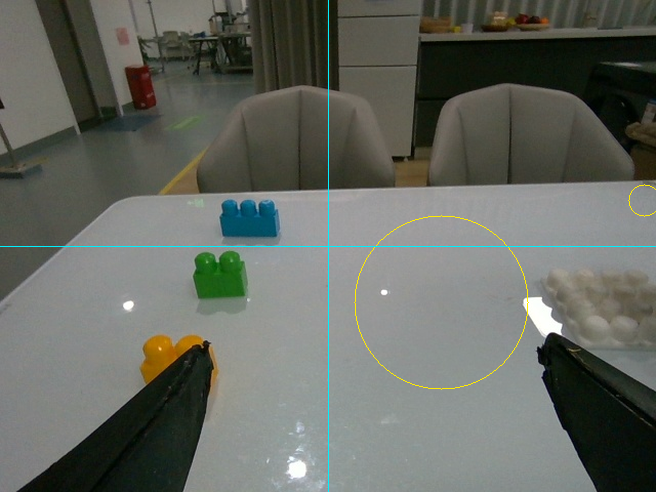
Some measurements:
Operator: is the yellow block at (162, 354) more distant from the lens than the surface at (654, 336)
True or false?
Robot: False
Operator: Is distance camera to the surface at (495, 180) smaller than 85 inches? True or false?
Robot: True
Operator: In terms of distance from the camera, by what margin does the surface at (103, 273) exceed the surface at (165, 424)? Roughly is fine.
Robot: 21 inches
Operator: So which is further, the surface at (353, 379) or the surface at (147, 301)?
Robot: The surface at (147, 301)
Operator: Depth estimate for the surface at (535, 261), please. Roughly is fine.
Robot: 24 inches
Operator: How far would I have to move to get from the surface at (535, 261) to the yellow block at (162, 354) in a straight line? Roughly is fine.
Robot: 20 inches
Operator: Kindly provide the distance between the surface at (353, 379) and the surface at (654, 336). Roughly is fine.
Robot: 13 inches
